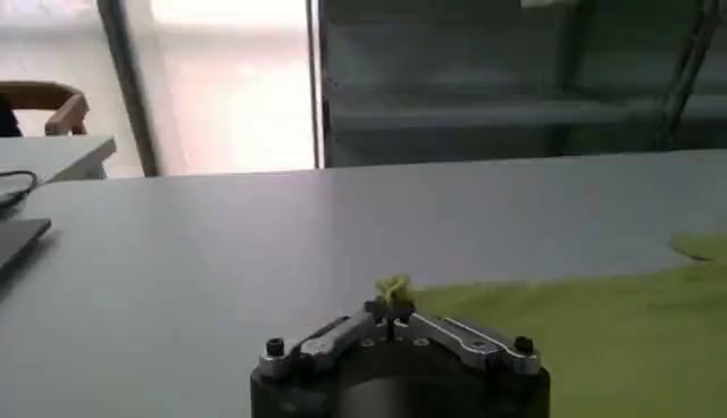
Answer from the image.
The distance separating the surface at (201, 125) and the surface at (350, 159) is roughly 63 centimetres.
Between the surface at (440, 110) and the surface at (225, 282), the one closer to the camera is the surface at (225, 282).
The distance from the surface at (225, 282) to the surface at (604, 350) is 25 centimetres.
